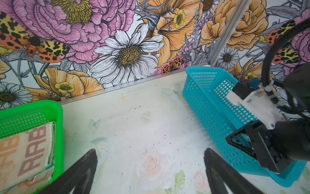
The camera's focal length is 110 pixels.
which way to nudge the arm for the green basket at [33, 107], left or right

left

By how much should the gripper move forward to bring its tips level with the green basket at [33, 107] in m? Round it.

0.21 m

